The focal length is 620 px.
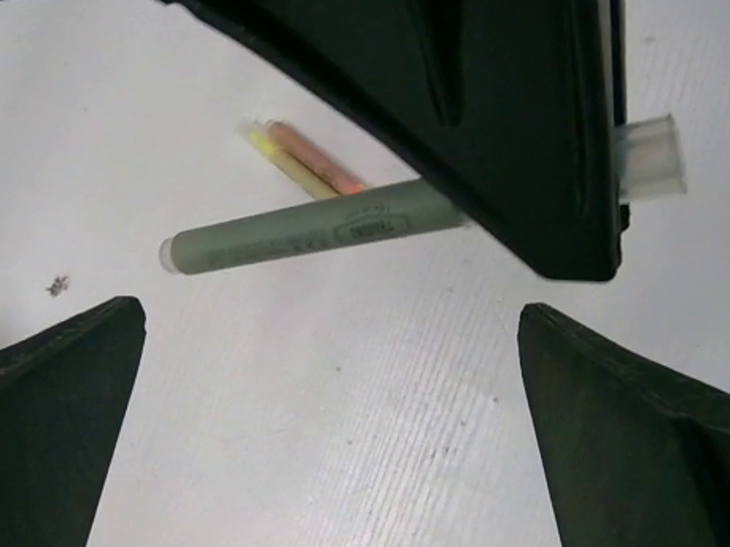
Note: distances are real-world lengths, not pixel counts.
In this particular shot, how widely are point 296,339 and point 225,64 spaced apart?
199mm

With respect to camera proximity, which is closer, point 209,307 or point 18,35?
point 209,307

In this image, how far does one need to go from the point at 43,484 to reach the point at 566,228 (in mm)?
95

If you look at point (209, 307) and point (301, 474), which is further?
point (209, 307)

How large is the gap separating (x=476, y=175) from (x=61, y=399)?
81 mm

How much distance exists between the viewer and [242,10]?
0.095m

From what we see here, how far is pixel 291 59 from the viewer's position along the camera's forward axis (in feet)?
0.312

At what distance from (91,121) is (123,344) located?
1.286 feet

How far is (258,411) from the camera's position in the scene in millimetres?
365

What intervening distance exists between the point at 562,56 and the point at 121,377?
11.1 centimetres

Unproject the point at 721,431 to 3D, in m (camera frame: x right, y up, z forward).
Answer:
(0.041, -0.018, 0.074)

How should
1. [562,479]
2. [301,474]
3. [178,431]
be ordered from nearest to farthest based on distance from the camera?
1. [562,479]
2. [301,474]
3. [178,431]

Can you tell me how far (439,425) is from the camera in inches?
12.49

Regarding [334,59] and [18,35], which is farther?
[18,35]

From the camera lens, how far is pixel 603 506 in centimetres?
10.2

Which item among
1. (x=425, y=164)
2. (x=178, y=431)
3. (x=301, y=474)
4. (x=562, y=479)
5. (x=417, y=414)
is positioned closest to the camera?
(x=425, y=164)

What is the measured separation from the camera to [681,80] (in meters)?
0.291

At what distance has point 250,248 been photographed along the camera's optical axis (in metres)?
0.130

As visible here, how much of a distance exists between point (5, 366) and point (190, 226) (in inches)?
12.60

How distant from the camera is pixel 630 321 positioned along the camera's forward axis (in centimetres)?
28.6

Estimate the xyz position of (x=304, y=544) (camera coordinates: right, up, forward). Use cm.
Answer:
(-3.3, -14.5, 33.9)

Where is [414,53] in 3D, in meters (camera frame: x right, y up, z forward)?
(0.007, 0.032, 0.090)

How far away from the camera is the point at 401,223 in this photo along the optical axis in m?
0.116
